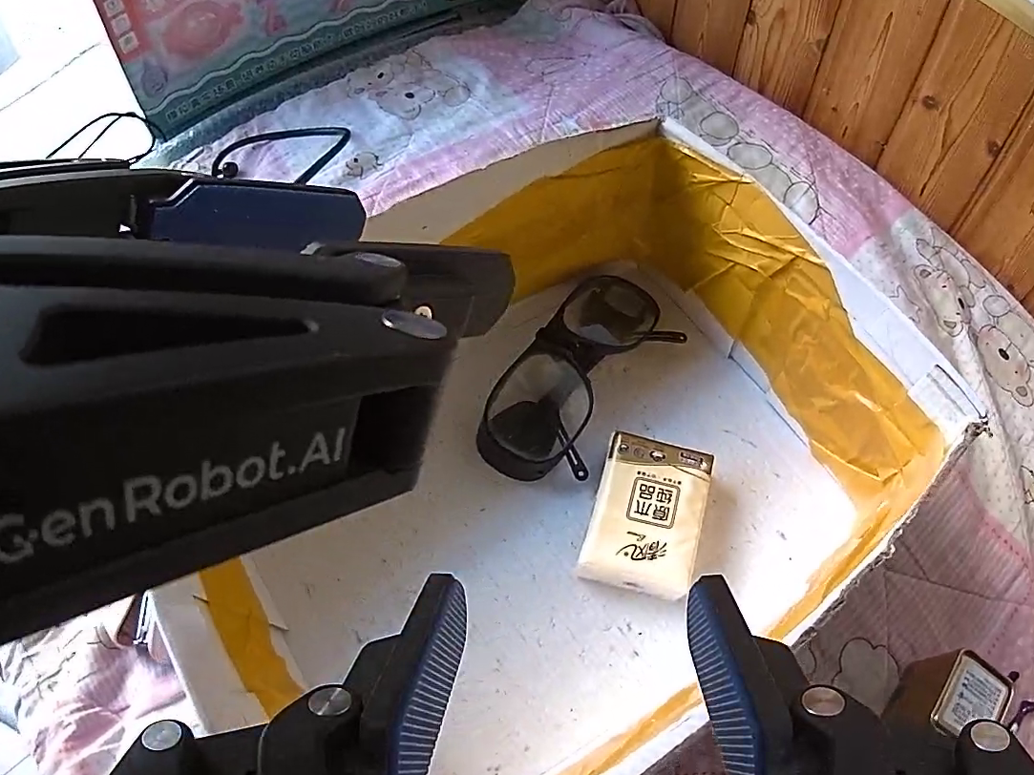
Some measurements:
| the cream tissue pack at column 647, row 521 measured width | 54mm |
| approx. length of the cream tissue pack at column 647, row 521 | 76mm |
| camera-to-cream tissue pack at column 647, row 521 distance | 274mm |
